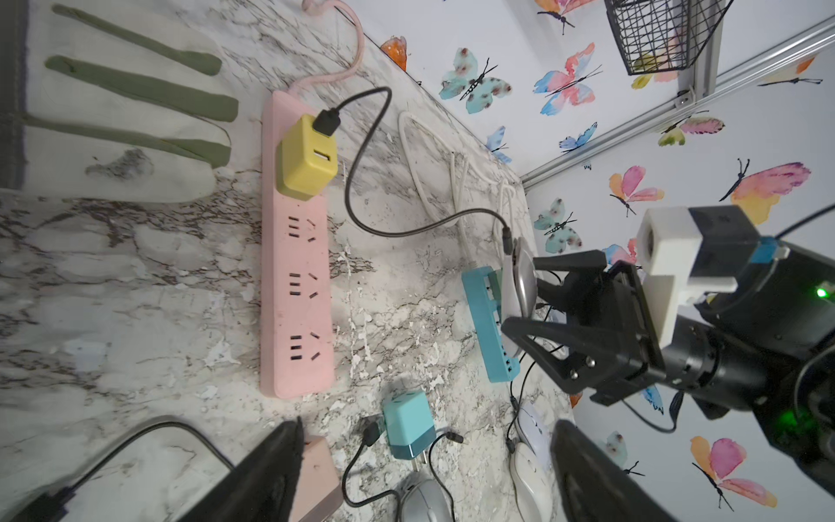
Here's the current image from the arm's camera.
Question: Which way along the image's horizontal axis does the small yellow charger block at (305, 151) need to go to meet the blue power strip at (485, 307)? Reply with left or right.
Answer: Right.

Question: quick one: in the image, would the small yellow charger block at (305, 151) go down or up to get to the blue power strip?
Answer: Down.

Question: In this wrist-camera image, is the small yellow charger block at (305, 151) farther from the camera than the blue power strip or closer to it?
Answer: Closer.

